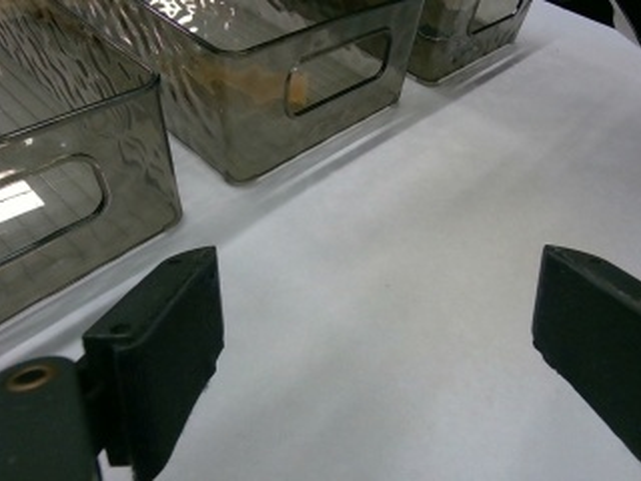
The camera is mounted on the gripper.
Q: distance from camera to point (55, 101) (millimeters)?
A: ~273 mm
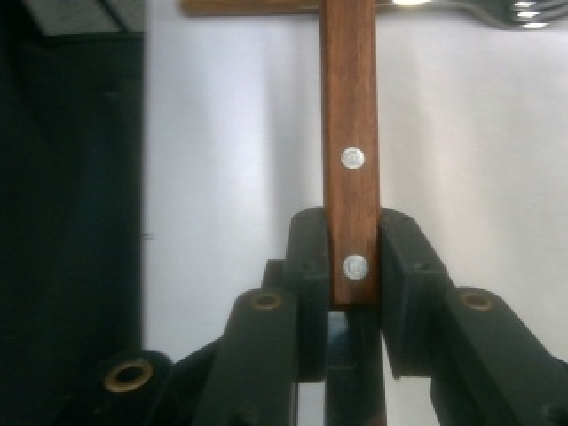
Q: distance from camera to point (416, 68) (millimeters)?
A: ~173 mm
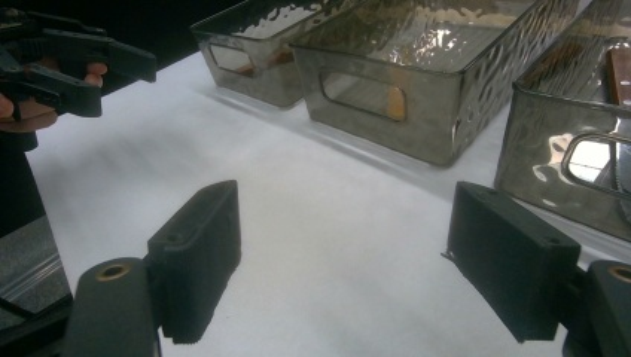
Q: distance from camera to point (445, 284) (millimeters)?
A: ~177 mm
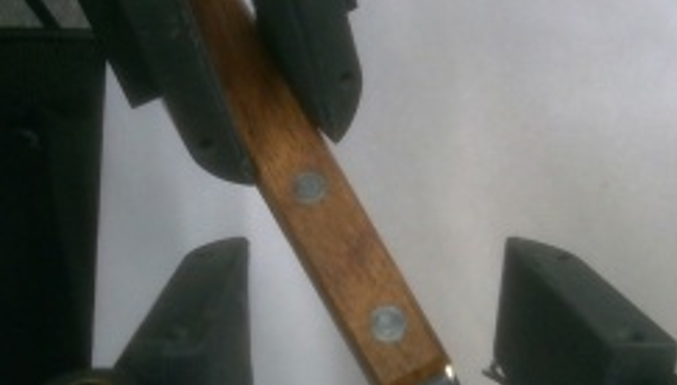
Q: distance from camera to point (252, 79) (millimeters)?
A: ~111 mm
